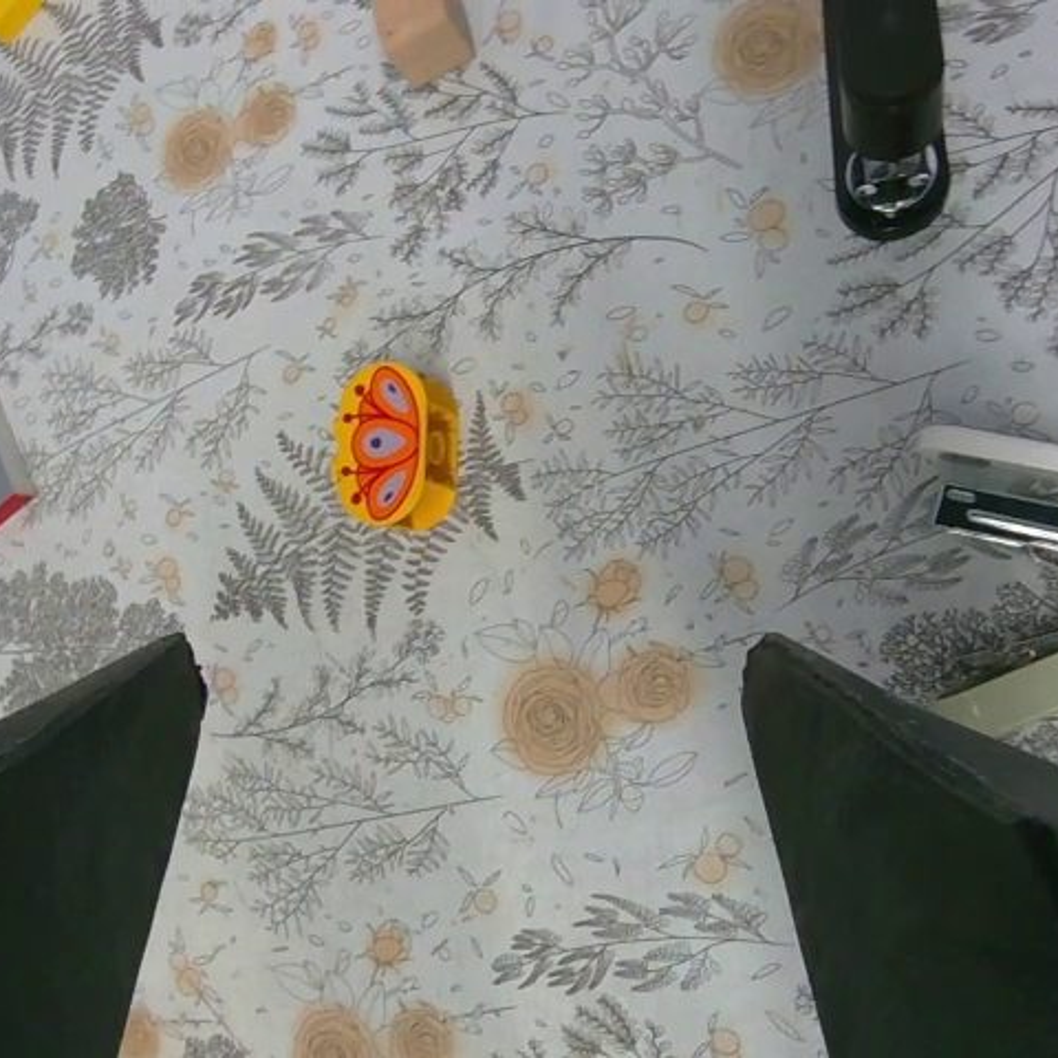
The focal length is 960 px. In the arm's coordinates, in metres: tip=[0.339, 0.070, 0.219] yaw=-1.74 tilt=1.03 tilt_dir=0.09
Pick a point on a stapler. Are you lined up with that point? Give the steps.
Stapler: pixel (1032, 494)
Going straight down, the gripper lands at: (708, 644)
Offset right in the picture ≈ 0.104 m
Offset up in the picture ≈ 0.045 m
Picture right, in the arm's axes = (cos(yaw), sin(yaw)) = (cos(-1.74), sin(-1.74)) = (-0.168, -0.986)
Picture up, in the arm's axes = (-sin(yaw), cos(yaw)) = (0.986, -0.168)
Move = offset right × picture right + offset up × picture up = 0.104 × (-0.168, -0.986) + 0.045 × (0.986, -0.168) = (0.027, -0.110) m
New position = tip + move = (0.339, 0.070) + (0.027, -0.110) = (0.366, -0.040) m
Length of the move = √(0.027² + (-0.110)²) = 0.113 m
Lined up (within 0.02 m)? 0.113 ≥ 0.02, so no
